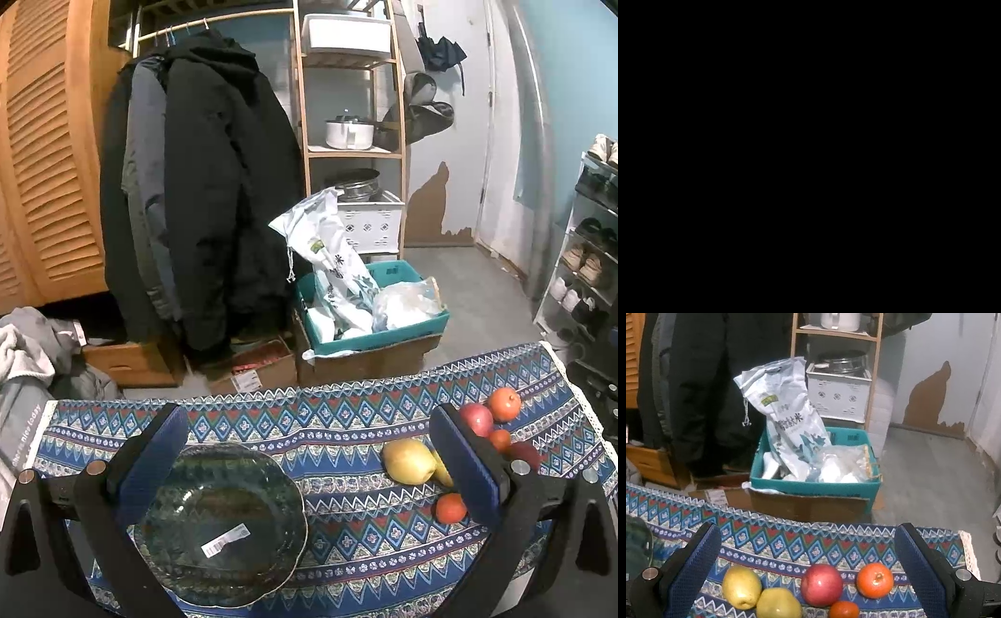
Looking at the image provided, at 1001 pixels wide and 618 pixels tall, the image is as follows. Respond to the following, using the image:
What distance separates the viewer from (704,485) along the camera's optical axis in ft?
2.999

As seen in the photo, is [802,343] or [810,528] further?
[802,343]

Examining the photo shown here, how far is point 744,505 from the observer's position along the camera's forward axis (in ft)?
2.806

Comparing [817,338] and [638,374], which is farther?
[817,338]

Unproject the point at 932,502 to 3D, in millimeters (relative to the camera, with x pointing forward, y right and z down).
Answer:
(1076, 610, 190)

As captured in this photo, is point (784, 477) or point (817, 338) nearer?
point (784, 477)

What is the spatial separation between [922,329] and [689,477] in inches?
65.19

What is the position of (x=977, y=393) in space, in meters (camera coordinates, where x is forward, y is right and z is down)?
(1.414, 1.274, -0.552)

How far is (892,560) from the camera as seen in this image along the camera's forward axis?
1.351 feet

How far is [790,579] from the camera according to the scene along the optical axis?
38.0 cm

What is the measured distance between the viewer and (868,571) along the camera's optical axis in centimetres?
35.3

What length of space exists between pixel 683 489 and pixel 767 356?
753 millimetres

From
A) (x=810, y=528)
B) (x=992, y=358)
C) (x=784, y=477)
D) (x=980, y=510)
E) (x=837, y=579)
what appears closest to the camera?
(x=837, y=579)

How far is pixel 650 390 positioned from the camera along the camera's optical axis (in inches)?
24.02

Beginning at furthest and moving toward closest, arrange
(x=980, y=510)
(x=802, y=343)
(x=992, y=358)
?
1. (x=992, y=358)
2. (x=980, y=510)
3. (x=802, y=343)

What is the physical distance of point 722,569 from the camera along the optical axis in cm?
37.1

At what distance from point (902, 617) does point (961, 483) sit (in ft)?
3.815

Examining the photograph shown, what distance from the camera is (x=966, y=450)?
1.517 metres

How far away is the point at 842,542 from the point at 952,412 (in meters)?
1.620

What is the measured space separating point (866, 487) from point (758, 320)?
606 millimetres

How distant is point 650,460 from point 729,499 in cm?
47.1

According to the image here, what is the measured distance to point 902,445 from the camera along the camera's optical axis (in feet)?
4.914

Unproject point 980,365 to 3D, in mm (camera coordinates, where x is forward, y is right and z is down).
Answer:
(1281, 1240, -734)
